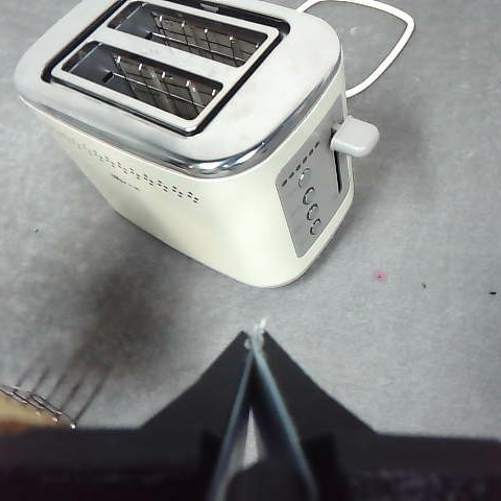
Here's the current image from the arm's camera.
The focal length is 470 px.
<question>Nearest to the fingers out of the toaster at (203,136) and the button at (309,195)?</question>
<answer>the toaster</answer>
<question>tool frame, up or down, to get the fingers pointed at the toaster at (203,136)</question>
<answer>up</answer>
